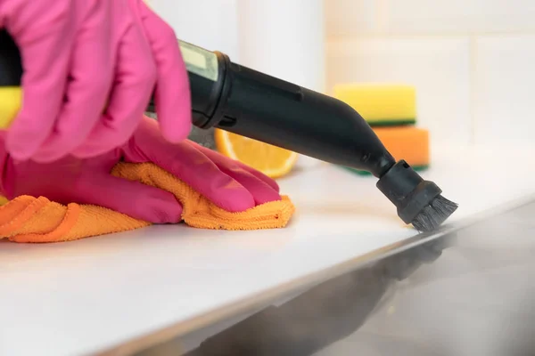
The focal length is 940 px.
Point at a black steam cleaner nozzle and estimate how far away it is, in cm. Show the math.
Pixel: (306, 128)
Edges: (183, 53), (456, 208)
Size in the image = sqrt((456 - 183)^2 + (208 - 53)^2) = 314 px
Real size ≈ 21.6 cm
Depth = focal length * real size / size in the image = 940 * 21.6 / 314 = 64.7 cm
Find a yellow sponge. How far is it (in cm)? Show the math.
Pixel: (381, 102)
Edges: (334, 92), (415, 110)
Size in the image = sqrt((415 - 334)^2 + (110 - 92)^2) = 83 px
Real size ≈ 7.9 cm
Depth = focal length * real size / size in the image = 940 * 7.9 / 83 = 89.5 cm
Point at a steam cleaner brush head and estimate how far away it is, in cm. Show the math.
Pixel: (415, 198)
Edges: (386, 172), (443, 222)
Size in the image = sqrt((443 - 386)^2 + (222 - 172)^2) = 76 px
Real size ≈ 5.4 cm
Depth = focal length * real size / size in the image = 940 * 5.4 / 76 = 66.8 cm
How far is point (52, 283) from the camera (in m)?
0.59
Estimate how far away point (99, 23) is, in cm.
53.6
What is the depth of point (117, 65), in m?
0.55
